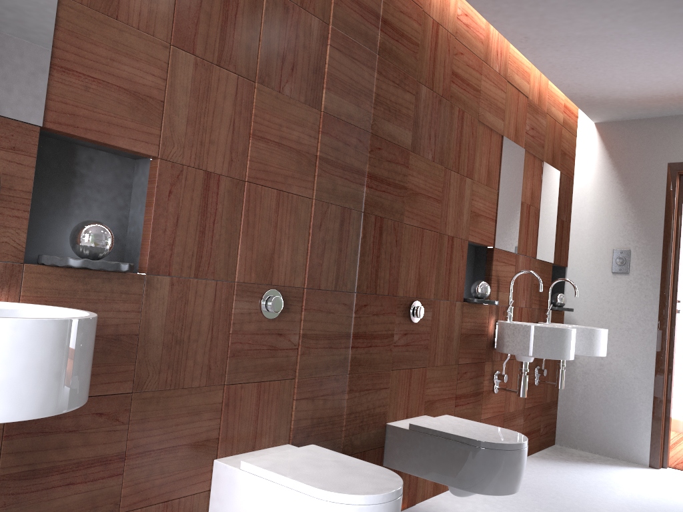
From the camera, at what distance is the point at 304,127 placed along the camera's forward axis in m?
2.05

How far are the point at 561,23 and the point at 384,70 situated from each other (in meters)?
0.69

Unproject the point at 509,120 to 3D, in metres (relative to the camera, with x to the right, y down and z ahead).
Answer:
(0.56, -0.46, 1.98)

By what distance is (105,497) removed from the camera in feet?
5.01

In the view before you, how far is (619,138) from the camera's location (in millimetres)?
1759

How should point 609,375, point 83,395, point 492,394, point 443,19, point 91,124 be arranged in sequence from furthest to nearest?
point 443,19 > point 492,394 > point 609,375 > point 91,124 > point 83,395

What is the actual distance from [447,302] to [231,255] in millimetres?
763

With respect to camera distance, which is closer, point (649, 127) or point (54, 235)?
point (54, 235)

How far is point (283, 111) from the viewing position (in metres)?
1.97

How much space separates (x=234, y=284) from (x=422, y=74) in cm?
107

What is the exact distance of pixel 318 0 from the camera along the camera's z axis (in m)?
2.08

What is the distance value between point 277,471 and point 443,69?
149cm

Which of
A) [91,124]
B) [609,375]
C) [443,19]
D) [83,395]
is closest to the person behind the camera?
[83,395]

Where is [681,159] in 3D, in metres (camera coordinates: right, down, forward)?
(0.95, -0.27, 1.65)

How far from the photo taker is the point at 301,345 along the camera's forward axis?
6.80ft

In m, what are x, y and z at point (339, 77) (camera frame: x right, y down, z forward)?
(-0.01, -0.66, 2.18)

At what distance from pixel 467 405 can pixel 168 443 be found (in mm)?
958

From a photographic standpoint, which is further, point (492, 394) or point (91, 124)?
point (492, 394)

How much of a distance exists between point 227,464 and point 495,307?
0.98m

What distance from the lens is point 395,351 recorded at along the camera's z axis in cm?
217

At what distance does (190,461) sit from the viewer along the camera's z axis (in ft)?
5.69

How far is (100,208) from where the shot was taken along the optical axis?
1.61 meters
